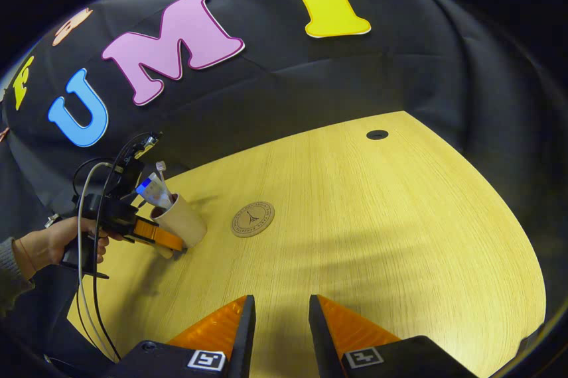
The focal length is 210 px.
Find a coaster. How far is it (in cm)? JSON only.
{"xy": [253, 217], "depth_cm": 39.3}
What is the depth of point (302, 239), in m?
0.308
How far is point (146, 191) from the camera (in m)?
0.332
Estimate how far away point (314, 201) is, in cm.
36.0
